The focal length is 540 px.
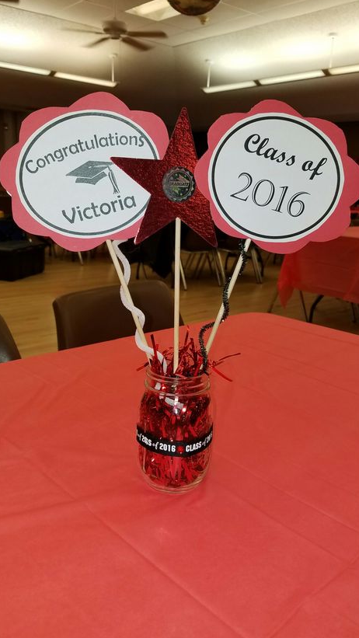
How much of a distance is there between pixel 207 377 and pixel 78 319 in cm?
87

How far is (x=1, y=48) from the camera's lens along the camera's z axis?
26.8 feet

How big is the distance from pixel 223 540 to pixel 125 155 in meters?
0.51

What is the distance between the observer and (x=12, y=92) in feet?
31.5

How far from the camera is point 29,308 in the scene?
471cm

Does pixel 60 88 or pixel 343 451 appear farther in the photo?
pixel 60 88

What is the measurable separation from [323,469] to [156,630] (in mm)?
372

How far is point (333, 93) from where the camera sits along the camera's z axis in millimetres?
8803

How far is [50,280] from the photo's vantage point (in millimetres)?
6135

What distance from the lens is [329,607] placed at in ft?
1.73

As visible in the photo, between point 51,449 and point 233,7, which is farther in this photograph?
point 233,7

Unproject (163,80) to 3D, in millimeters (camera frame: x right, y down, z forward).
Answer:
(-299, -4478, 10058)

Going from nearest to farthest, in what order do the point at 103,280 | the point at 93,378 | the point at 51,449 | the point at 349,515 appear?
1. the point at 349,515
2. the point at 51,449
3. the point at 93,378
4. the point at 103,280

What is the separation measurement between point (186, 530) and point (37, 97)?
10576mm

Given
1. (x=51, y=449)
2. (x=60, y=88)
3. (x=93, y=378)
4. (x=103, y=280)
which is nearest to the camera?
(x=51, y=449)

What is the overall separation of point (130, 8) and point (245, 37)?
7.62ft

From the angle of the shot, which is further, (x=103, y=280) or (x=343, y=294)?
(x=103, y=280)

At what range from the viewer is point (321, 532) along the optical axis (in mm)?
635

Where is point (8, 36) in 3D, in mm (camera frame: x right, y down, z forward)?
(-2470, -4085, 7757)

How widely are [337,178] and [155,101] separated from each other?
11.1 m

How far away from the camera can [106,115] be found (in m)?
0.73

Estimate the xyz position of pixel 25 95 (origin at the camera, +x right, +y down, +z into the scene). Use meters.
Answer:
(-2.81, -4.07, 9.74)

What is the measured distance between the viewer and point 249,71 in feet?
30.5
